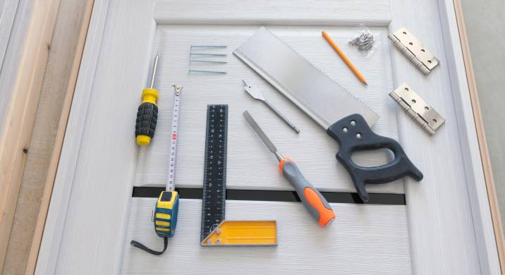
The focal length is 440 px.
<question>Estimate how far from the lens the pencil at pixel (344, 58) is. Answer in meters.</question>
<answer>Around 0.954 m.</answer>
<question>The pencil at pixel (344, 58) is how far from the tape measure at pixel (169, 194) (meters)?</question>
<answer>They're about 0.471 m apart.</answer>
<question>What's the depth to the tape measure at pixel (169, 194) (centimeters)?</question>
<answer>The camera is 82.0 cm from the tape measure at pixel (169, 194).</answer>
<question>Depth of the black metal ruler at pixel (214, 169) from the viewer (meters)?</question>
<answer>About 0.867 m from the camera.</answer>
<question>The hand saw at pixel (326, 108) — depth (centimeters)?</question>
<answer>90.2 cm from the camera.</answer>
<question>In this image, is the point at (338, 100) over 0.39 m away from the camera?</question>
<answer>Yes</answer>
